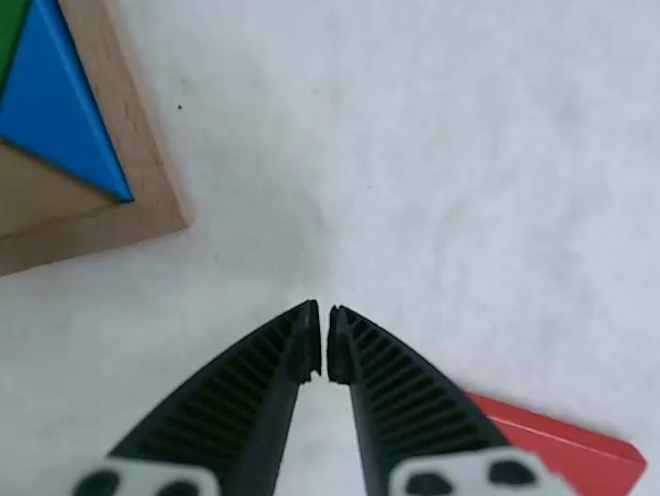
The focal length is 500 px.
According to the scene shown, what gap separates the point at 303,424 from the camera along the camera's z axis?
0.490ft

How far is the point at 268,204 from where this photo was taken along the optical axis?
13.0 centimetres

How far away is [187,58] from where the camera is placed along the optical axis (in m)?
0.120

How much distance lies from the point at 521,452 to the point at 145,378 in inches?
4.25

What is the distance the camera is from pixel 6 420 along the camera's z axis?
0.152m

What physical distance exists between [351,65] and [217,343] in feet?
0.270

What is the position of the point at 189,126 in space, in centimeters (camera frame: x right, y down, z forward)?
(-3.4, -3.0, 12.5)

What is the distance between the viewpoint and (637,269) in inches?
5.18

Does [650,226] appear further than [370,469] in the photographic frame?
Yes

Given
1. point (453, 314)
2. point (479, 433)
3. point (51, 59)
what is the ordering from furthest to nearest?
point (453, 314)
point (51, 59)
point (479, 433)

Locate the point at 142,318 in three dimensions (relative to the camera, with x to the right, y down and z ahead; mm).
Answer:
(-52, 20, 140)

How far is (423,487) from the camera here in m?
0.072

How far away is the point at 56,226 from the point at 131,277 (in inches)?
0.88

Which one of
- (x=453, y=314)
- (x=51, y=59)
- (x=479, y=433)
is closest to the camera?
(x=479, y=433)

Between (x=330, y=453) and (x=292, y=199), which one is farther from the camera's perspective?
(x=330, y=453)

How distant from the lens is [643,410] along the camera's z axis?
0.144 meters

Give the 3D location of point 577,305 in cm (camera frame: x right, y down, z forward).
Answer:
(6.7, 1.6, 13.5)

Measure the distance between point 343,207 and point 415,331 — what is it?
0.041 m

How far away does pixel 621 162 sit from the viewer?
0.124 meters

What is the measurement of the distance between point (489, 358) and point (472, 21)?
0.289 ft

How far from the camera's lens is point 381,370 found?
4.05 inches

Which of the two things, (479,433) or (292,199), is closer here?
(479,433)

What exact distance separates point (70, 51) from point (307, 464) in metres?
0.127
